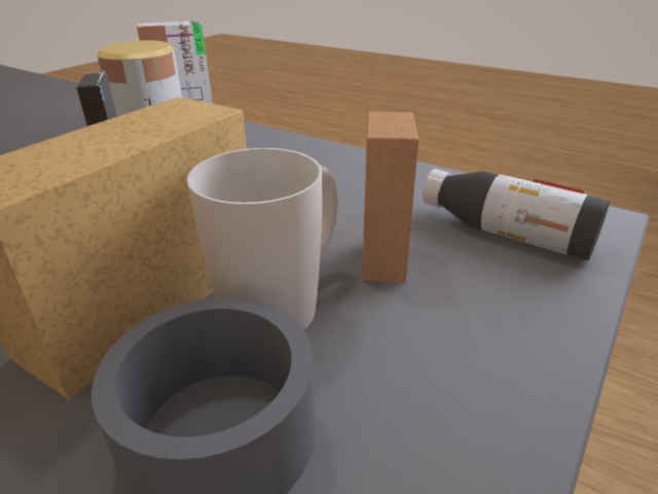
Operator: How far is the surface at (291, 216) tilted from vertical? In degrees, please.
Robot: ~1°
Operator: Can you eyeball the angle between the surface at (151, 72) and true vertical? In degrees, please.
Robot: ~0°
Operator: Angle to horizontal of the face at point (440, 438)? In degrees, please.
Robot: ~0°
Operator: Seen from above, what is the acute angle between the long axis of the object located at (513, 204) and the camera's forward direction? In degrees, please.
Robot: ~55°
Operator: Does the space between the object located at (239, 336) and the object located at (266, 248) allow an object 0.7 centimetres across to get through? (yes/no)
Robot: Yes
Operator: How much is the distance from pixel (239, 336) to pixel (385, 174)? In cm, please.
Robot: ~13.0 centimetres
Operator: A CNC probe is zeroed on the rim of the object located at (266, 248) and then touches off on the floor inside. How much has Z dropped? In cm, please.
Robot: ~9.4 centimetres
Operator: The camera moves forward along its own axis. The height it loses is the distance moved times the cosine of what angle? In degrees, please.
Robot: ~57°
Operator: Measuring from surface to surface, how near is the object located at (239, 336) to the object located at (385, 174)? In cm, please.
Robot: ~9.9 centimetres
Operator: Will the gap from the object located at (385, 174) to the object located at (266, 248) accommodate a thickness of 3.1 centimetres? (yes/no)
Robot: No
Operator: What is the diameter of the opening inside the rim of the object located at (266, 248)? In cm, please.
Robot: ~7.0 centimetres
